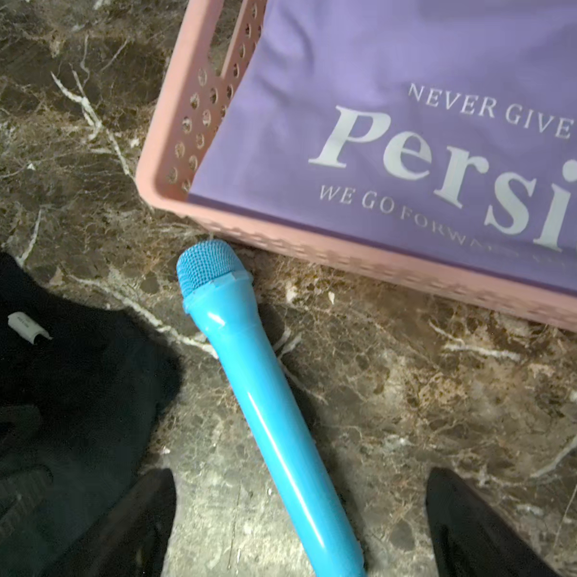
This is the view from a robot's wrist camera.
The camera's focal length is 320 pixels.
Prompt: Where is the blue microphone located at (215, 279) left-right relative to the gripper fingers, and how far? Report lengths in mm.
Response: Left 52 mm.

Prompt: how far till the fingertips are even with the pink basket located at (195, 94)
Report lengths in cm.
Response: ~16 cm.

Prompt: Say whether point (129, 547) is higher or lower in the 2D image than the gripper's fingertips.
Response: Lower.

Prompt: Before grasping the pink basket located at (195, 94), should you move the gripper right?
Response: No.

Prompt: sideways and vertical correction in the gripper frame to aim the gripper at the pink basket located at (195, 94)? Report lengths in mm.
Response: Left 61 mm, up 102 mm.

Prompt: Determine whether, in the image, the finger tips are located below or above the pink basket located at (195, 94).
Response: Below.

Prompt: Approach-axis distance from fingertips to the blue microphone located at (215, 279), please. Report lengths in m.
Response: ~0.12 m.

